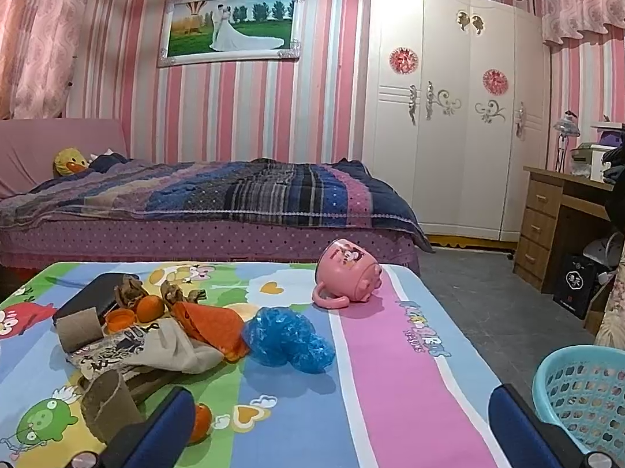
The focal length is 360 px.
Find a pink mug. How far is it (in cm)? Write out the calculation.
Pixel: (350, 272)
Edge pixels: (330, 309), (362, 248)
Size in the image = sqrt((362 - 330)**2 + (309 - 248)**2) = 69 px
Actual size ~ 9.3 cm
Depth = focal length * actual size / size in the image = 360 * 9.3 / 69 = 48.5 cm
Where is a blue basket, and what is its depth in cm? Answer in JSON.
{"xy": [616, 402], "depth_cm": 35.6}
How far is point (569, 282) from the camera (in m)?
1.71
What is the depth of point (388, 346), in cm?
39.4
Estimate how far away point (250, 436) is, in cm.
26.0
